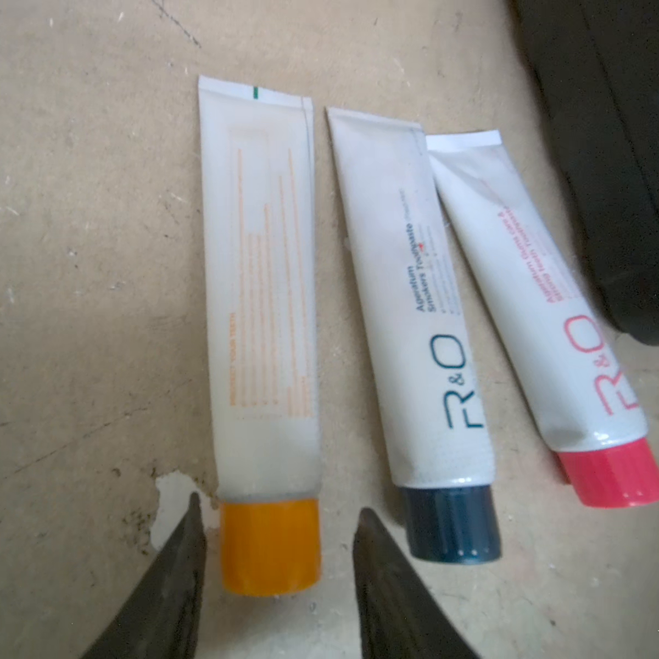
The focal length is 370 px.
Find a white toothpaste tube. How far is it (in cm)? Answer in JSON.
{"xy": [590, 417], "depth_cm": 13.2}
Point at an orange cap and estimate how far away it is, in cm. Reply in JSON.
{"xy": [271, 534], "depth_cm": 9.1}
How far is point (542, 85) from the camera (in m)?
0.206
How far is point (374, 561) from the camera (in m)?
0.077
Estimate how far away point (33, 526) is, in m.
0.102
